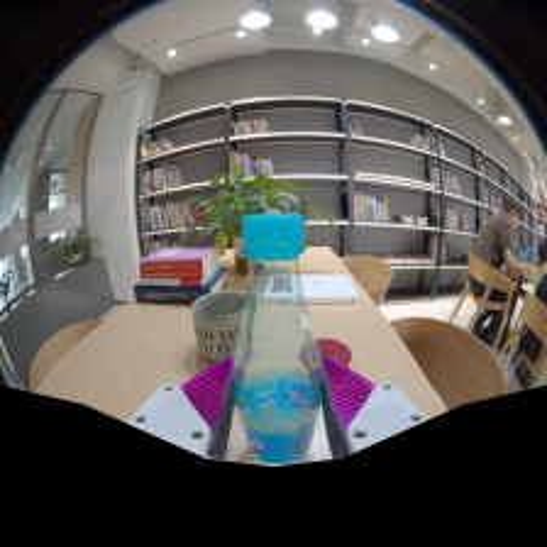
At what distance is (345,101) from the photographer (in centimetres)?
143.3

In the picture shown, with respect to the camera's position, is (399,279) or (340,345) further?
(399,279)

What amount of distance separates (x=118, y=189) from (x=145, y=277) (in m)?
2.050

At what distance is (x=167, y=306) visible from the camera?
0.511 meters

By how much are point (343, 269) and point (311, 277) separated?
0.183 metres

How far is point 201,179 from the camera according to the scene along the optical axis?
6.700 ft

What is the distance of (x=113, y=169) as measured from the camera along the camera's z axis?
1.659 meters

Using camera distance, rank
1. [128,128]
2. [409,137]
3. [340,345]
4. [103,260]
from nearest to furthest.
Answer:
[340,345]
[128,128]
[409,137]
[103,260]

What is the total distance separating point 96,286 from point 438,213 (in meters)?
3.951

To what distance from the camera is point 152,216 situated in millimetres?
2011

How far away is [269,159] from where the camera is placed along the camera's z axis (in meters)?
1.828

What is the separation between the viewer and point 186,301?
1.705 feet

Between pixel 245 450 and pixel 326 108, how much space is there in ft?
8.255

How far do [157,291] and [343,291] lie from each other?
1.616 feet

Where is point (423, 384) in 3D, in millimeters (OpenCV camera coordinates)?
(218, 163, 218)

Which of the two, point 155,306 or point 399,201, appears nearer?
point 155,306

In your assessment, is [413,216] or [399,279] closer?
[413,216]

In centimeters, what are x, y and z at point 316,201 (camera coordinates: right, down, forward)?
(42.3, -72.4, 205.7)

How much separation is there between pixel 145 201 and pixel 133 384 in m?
2.385

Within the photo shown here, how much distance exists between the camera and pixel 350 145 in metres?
1.548

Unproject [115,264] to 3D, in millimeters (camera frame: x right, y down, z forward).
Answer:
(-1887, -93, 2019)

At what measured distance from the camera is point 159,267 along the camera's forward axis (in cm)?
51.2

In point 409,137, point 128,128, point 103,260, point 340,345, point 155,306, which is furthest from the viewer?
point 103,260
